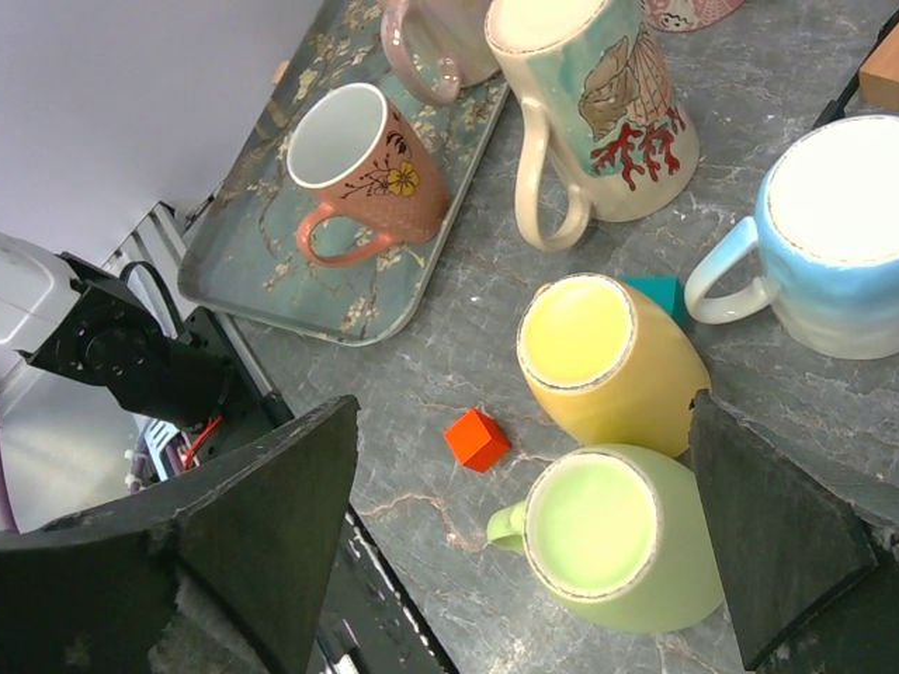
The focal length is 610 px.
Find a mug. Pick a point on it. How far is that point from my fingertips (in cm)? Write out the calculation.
Where the fingertips would meet: at (522, 407), depth ≈ 15.0 cm
Mug: at (861, 225), depth ≈ 24.0 cm
Forward = object depth - fingertip depth = 24.0 - 15.0 = 9.0 cm
Right of the fingertips ≈ 13.4 cm
Down from the fingertips ≈ -6.2 cm
Total distance = √(forward² + right² + down²) = √(9.0² + 13.4² + (-6.2)²) = 17.3 cm
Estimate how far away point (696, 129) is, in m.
0.39
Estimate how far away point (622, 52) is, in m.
0.30
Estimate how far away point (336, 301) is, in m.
0.49
